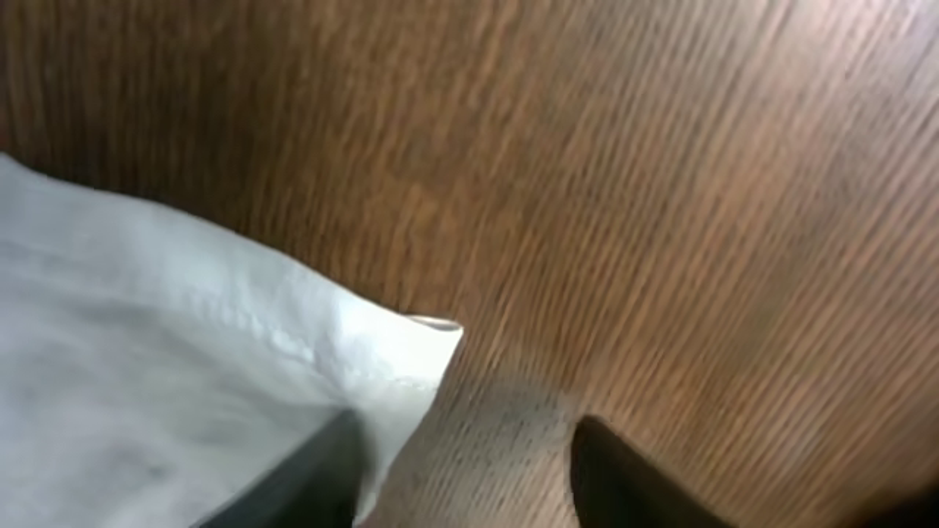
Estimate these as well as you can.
To aim at the white cloth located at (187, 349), must I shift up or down in what my camera sees?
[1] down
[2] up
[2] up

gripper has to go left to reach the white cloth?
[1] Yes
[2] No
[1] Yes

How far ahead along the tool axis is the white cloth from the TCP?
6 mm

